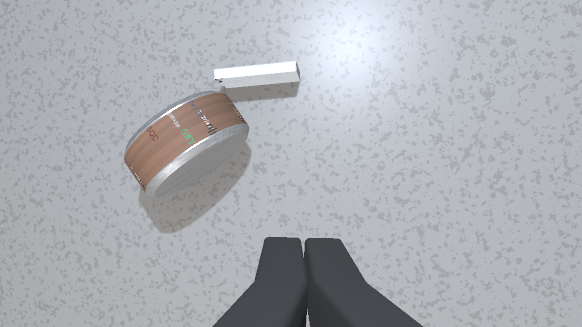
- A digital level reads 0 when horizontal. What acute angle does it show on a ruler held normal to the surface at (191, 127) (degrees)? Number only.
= 65
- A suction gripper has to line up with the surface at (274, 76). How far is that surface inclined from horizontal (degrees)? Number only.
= 88
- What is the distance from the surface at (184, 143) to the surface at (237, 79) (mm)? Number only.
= 79
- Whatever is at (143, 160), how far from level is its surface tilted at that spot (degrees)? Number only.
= 28
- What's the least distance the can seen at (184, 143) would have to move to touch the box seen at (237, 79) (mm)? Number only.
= 12
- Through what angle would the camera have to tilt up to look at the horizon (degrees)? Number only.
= 84
